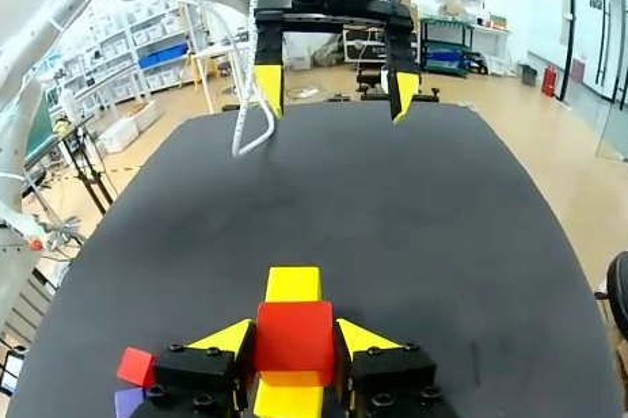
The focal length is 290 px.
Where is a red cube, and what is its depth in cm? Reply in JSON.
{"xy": [293, 330], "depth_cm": 10.0}
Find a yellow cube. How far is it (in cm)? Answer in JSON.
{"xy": [290, 282], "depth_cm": 16.6}
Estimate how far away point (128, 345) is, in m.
0.229
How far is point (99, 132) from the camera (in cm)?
297.3
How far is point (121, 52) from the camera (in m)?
3.448
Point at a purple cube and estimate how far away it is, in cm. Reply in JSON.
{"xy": [128, 399], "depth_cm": 16.1}
